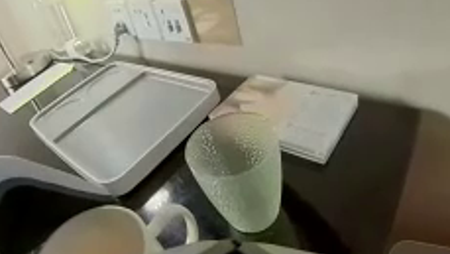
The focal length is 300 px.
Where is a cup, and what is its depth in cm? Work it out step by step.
Position in the image: (230, 150)
Endpoints: (217, 119), (270, 224)
Span in the image = √((270 − 217)² + (224 − 119)²) = 118 px
Actual span ≈ 11.1 cm
Depth = focal length × actual span ÷ span in the image = 300 × 11.1 ÷ 118 = 28.2 cm
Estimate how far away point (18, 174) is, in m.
0.161
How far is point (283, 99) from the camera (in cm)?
40.7
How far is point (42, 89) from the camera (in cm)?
67.4
